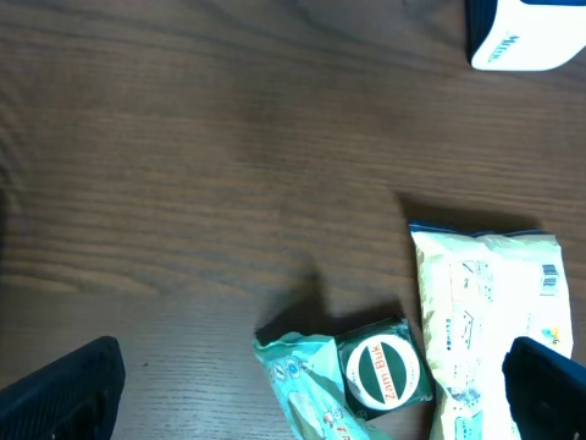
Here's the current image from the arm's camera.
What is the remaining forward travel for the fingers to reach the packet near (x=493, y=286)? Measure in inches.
6.2 in
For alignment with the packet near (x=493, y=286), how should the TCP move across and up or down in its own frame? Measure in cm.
12.8 cm to the right and 9.0 cm down
